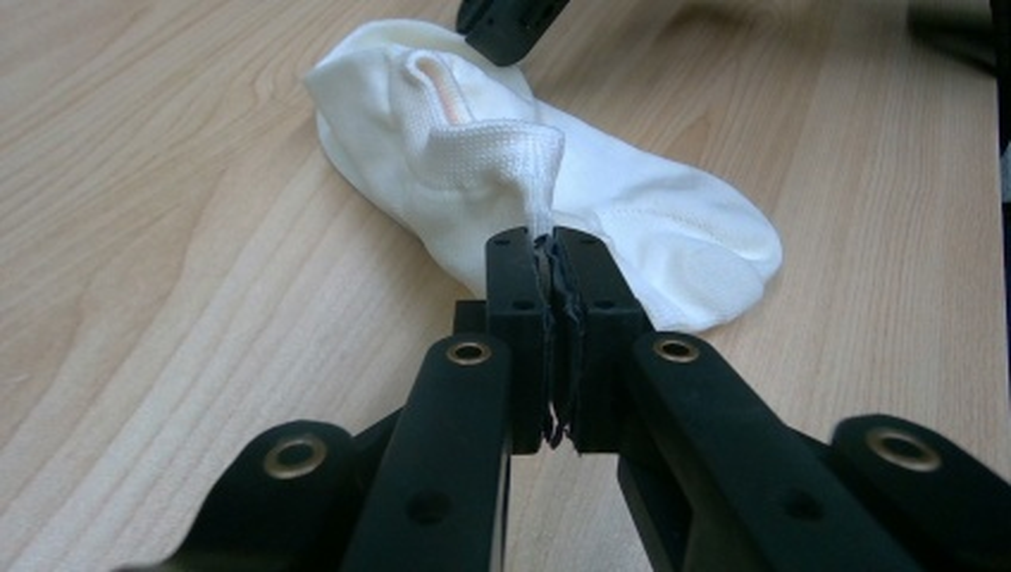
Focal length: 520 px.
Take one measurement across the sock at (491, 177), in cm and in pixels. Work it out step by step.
Actual size ≈ 15.8 cm
Edge pixels: (307, 77), (738, 313)
Size in the image = √((738 − 307)² + (313 − 77)²) = 491 px
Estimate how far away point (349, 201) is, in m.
0.18
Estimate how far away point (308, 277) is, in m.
0.16
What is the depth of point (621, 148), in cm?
20.1
